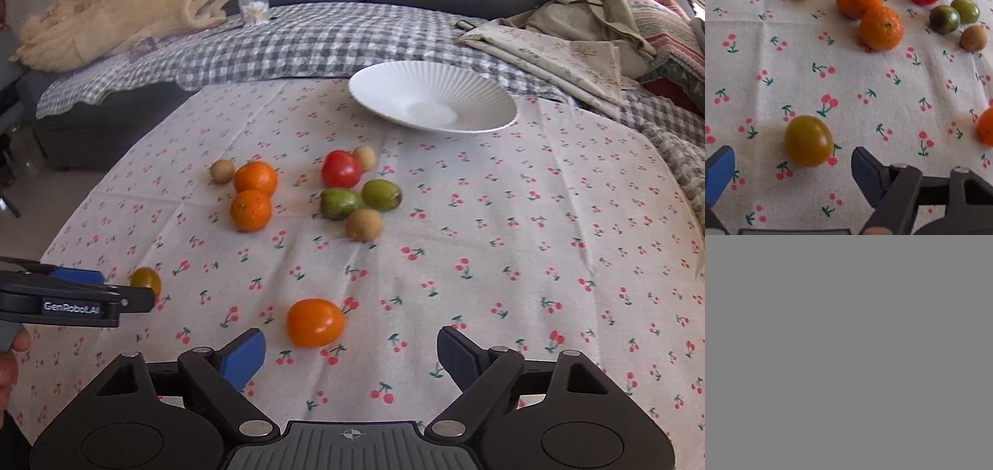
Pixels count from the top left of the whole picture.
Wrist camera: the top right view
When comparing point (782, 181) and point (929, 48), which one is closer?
point (782, 181)

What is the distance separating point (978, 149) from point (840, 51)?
0.456 ft

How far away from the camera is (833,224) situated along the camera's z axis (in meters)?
0.17

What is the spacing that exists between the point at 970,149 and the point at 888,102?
0.08 m

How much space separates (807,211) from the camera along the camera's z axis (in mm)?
167

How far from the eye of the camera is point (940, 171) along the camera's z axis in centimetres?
19.8

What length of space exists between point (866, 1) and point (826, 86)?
82mm

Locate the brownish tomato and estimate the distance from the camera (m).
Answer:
[807,139], 0.166 m

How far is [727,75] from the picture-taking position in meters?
0.19

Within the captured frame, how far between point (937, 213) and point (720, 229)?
6.23 inches

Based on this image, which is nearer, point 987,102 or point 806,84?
point 806,84

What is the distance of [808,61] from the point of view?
8.46 inches

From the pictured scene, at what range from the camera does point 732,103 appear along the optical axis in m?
0.18

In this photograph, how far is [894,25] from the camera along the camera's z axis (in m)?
0.22

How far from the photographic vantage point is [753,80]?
196mm

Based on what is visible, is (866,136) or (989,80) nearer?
(866,136)

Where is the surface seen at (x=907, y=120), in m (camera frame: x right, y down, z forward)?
(0.045, 0.003, 0.212)

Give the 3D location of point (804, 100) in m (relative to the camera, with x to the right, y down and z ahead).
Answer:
(-0.031, -0.012, 0.200)
